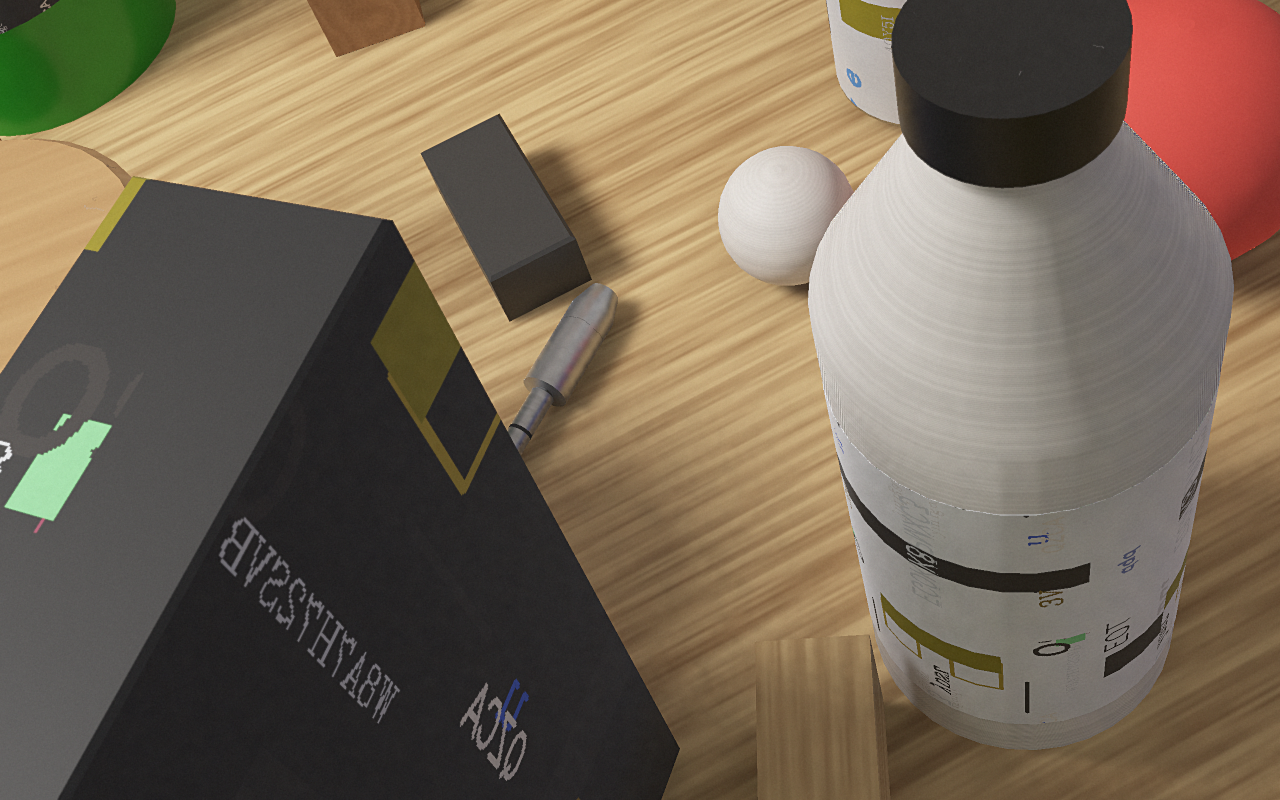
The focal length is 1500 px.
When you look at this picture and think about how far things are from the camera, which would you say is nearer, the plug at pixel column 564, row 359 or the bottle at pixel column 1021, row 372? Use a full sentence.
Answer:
Depth-wise, of the plug at pixel column 564, row 359 and the bottle at pixel column 1021, row 372, the nearer is the bottle.
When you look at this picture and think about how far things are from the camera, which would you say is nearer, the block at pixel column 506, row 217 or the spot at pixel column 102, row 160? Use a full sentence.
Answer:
Depth-wise, of the block at pixel column 506, row 217 and the spot at pixel column 102, row 160, the nearer is the spot at pixel column 102, row 160.
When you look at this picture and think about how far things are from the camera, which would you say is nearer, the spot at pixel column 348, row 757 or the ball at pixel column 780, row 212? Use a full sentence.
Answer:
Depth-wise, of the spot at pixel column 348, row 757 and the ball at pixel column 780, row 212, the nearer is the spot at pixel column 348, row 757.
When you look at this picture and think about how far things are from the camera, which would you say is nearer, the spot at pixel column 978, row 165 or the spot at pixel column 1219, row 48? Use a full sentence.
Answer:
Depth-wise, of the spot at pixel column 978, row 165 and the spot at pixel column 1219, row 48, the nearer is the spot at pixel column 978, row 165.
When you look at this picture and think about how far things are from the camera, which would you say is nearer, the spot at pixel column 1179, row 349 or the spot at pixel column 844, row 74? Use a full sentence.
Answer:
Depth-wise, of the spot at pixel column 1179, row 349 and the spot at pixel column 844, row 74, the nearer is the spot at pixel column 1179, row 349.
